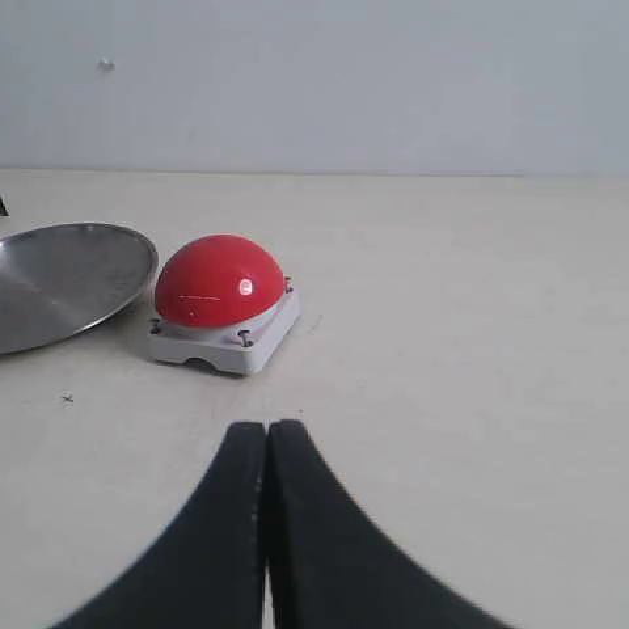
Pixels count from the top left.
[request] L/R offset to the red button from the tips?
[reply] About 0.022 m left, I think.
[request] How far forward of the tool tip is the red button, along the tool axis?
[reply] Looks like 0.299 m.
